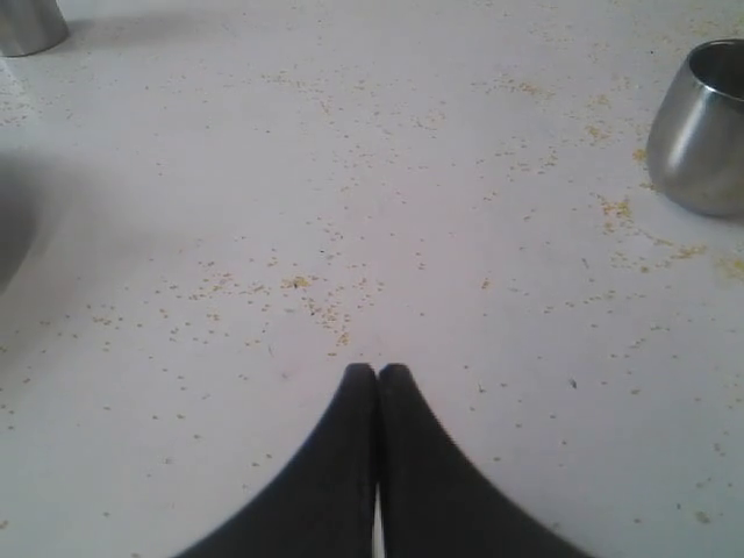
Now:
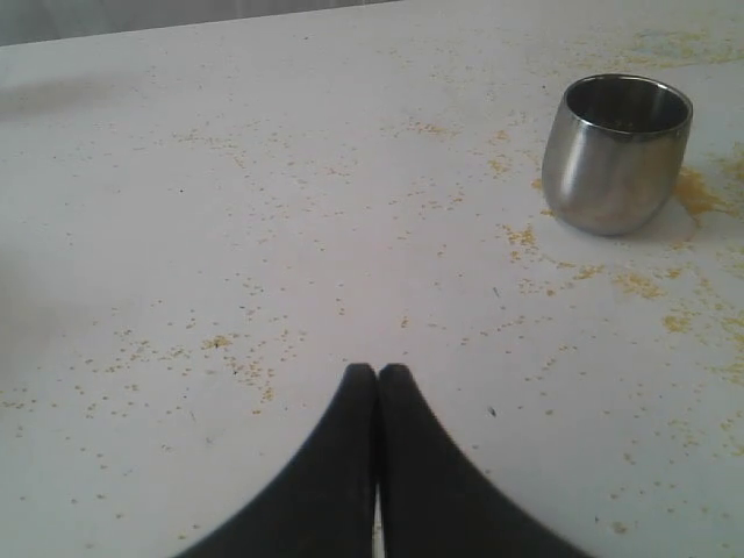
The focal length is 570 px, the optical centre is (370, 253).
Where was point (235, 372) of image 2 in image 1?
[312, 313]
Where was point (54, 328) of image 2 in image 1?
[142, 252]
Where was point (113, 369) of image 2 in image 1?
[196, 297]
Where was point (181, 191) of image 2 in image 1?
[267, 131]
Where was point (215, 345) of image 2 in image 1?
[294, 286]
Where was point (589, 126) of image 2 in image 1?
[713, 93]
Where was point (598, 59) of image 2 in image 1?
[714, 27]
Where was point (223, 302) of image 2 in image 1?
[303, 245]
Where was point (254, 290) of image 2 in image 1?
[333, 236]
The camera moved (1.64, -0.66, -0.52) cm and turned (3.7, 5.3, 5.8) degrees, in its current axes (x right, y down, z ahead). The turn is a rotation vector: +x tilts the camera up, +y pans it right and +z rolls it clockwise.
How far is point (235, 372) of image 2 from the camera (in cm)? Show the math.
Match in image 1: (312, 313)
Lens distortion: small
Corrected for the turn = (312, 313) rotated by (-3.7, -5.3, -5.8) degrees = (266, 360)
Parallax in x = 266 − 235 = 31 px
Pixels from centre = 266 − 370 = -104 px
Depth = (focal length × move right − pixels from centre × move ahead) / parallax = (570 × 1.64 − (-104) × (-0.52)) / 31 = (934.8 − 54.08) / 31 = 880.72 / 31 = 28.4 cm
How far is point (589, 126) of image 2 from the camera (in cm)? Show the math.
Match in image 1: (713, 93)
Lens distortion: small
Corrected for the turn = (713, 93) rotated by (-3.7, -5.3, -5.8) degrees = (625, 110)
Parallax in x = 625 − 589 = 36 px
Pixels from centre = 625 − 370 = 255 px
Depth = (focal length × move right − pixels from centre × move ahead) / parallax = (570 × 1.64 − 255 × (-0.52)) / 36 = (934.8 − (-132.6)) / 36 = 1067.4 / 36 = 29.7 cm
